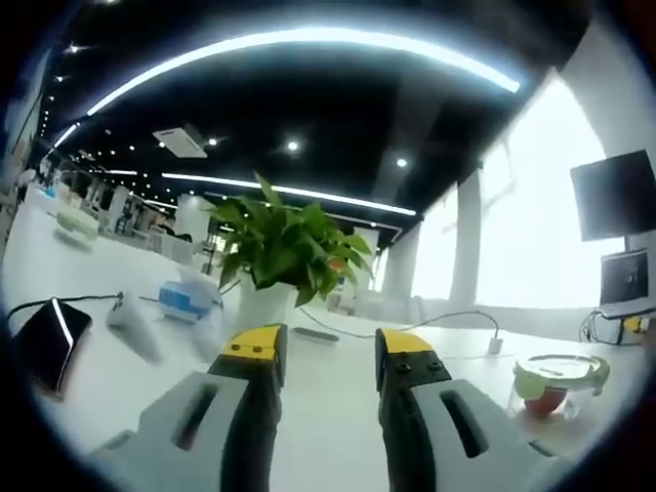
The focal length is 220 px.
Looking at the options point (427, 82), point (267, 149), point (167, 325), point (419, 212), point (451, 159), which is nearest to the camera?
point (167, 325)

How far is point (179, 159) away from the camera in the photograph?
356.0 centimetres

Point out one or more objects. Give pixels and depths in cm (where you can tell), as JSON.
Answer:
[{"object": "potted plant", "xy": [279, 256], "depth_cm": 35.8}, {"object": "counter", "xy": [328, 395], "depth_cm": 22.9}, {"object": "container", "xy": [557, 380]}, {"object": "tomato", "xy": [540, 401]}, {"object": "phone", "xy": [46, 343]}]

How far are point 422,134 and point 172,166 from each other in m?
5.151

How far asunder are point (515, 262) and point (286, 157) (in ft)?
11.478

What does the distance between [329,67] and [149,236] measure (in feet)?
9.318

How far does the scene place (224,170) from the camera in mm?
3990

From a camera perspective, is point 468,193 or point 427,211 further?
point 427,211

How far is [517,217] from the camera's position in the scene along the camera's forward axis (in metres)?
1.493

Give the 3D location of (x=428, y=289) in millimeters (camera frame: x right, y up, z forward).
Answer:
(1565, -919, 3305)

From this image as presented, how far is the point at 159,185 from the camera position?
179.19 inches

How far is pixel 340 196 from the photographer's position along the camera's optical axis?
171.08 inches

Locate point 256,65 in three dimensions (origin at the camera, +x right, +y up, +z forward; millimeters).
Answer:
(-875, 1888, 1749)

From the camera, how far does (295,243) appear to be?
0.361 meters

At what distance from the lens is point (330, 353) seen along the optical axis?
41.5cm

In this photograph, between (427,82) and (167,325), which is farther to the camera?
(427,82)

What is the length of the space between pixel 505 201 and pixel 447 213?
5.091ft

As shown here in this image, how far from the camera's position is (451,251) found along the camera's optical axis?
284.3 centimetres
